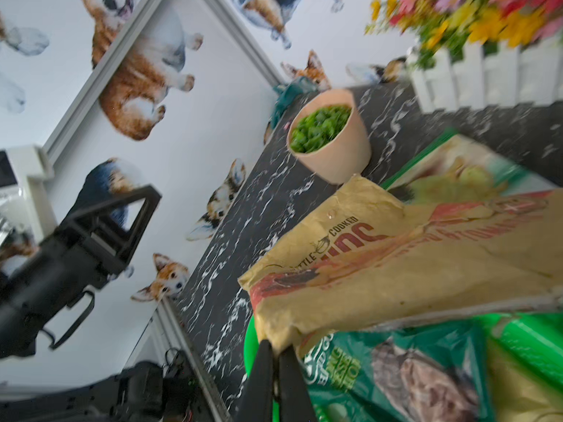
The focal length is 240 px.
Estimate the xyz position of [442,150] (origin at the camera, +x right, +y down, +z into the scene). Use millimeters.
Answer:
(241, -84, 370)

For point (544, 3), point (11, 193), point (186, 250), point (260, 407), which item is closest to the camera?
point (260, 407)

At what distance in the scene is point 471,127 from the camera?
399 millimetres

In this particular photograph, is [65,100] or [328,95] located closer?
[328,95]

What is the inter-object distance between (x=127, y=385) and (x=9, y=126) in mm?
525

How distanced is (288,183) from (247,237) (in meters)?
0.169

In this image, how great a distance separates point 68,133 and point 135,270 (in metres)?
0.361

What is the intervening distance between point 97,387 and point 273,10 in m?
0.828

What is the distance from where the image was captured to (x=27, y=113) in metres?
0.487

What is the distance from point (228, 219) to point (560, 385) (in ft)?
2.182

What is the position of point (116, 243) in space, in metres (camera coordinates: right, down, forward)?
(-0.175, 0.032, 0.254)

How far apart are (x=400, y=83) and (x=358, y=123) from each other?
0.677 feet

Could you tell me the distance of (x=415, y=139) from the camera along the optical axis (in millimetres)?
453

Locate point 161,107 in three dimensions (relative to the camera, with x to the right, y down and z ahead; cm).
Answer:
(-31.3, -25.1, 62.8)

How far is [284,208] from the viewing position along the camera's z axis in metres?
0.597

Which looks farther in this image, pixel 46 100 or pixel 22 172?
pixel 46 100

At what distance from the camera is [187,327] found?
2.075ft

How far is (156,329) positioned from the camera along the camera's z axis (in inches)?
27.72

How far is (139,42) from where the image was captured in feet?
1.847

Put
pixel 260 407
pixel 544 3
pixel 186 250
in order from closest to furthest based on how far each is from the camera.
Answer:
pixel 260 407 → pixel 544 3 → pixel 186 250

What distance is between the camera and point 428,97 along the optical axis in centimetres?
43.5

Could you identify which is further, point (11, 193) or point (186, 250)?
point (186, 250)

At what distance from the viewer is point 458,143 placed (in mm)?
362
